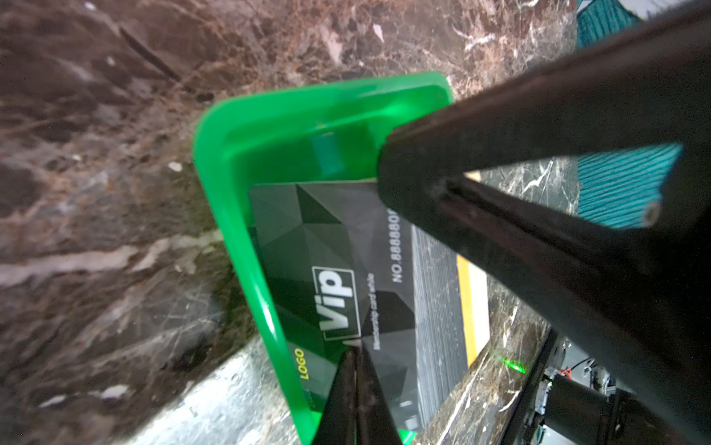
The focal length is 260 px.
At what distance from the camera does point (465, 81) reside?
0.181m

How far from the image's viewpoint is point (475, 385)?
9.52 inches

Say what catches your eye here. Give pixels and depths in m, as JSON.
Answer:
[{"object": "black VIP card", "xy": [331, 273], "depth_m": 0.084}]

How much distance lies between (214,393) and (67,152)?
86 millimetres

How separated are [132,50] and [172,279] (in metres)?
0.065

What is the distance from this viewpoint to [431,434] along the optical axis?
20.2cm

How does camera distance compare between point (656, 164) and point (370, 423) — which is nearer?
point (370, 423)

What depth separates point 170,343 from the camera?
0.087 m

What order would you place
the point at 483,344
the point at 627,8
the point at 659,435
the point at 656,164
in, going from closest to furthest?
the point at 483,344, the point at 659,435, the point at 627,8, the point at 656,164

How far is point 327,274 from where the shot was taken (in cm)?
8.5

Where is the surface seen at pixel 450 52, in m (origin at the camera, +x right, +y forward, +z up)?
(0.062, 0.167, 0.104)

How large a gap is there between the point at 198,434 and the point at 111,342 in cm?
4.6

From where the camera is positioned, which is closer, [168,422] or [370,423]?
[370,423]

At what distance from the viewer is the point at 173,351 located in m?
0.088

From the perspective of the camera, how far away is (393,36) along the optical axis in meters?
0.134

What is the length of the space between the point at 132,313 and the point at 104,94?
6.0cm

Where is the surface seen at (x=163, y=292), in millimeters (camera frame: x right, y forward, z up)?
(-62, 84, -21)

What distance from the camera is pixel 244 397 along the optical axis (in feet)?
0.345
